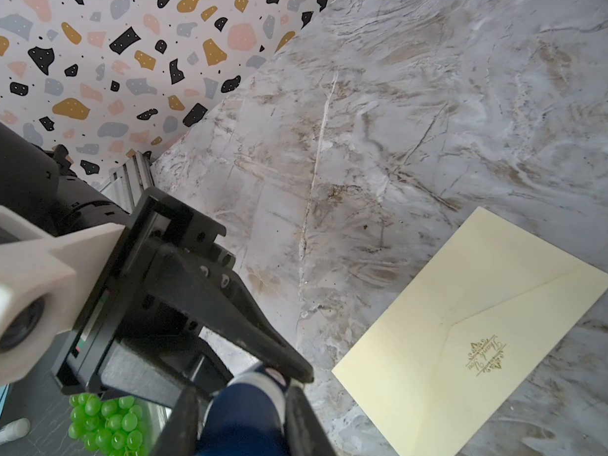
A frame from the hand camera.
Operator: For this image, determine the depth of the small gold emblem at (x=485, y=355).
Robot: 32.6 centimeters
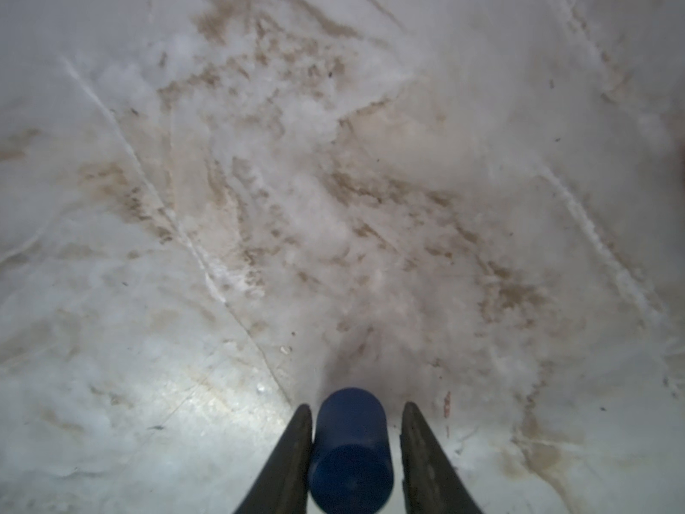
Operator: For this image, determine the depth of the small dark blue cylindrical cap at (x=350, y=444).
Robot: 7.9 centimeters
